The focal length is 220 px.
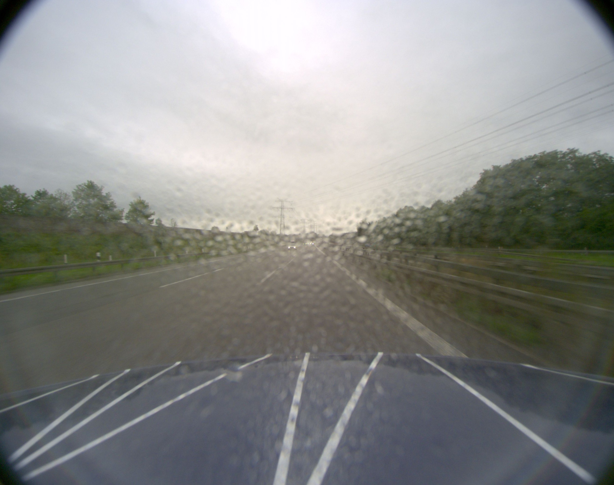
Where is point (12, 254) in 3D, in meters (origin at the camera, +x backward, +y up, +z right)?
(-21.02, -0.92, -28.79)

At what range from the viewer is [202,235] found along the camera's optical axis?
5406 centimetres

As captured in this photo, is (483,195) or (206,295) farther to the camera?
(483,195)

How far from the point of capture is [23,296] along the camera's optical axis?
8.00 meters

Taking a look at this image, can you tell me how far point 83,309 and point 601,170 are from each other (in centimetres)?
5988

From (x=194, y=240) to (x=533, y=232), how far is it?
64.6 metres

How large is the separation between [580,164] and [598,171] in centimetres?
376

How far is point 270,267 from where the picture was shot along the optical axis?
1527 cm

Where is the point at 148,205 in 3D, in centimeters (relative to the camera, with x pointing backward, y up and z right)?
(-4841, 883, -3581)

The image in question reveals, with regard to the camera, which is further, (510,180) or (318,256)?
(510,180)

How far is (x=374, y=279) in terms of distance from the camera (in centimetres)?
940

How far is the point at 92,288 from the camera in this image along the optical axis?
921cm

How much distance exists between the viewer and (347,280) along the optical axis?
30.6 ft

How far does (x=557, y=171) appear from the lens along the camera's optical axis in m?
37.3

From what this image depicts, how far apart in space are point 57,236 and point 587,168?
3082 inches

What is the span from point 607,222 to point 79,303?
168 feet

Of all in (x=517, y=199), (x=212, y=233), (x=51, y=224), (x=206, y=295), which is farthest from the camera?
(x=212, y=233)

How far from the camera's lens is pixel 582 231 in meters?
30.7

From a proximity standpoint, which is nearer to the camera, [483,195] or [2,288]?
[2,288]

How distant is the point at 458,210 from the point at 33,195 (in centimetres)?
8453

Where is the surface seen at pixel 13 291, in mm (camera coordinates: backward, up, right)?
(-9151, -1967, -12520)

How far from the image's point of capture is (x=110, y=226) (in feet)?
107

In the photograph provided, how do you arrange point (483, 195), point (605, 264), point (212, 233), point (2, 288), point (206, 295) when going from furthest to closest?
point (212, 233), point (483, 195), point (605, 264), point (2, 288), point (206, 295)
